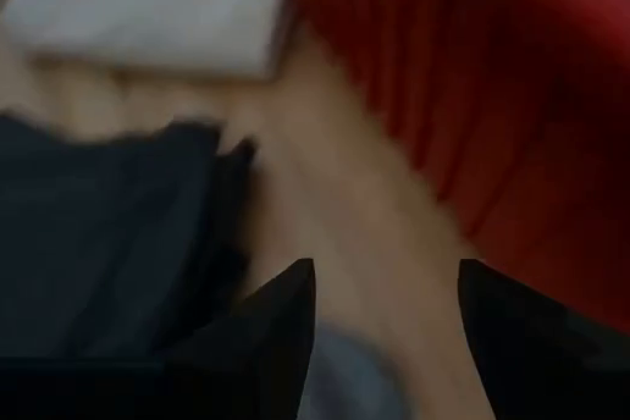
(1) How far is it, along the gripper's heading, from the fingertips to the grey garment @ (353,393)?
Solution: Still 0.090 m.
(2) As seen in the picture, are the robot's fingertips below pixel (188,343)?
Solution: No.
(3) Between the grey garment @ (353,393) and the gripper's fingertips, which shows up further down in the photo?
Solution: The grey garment @ (353,393) is further down in the photo.
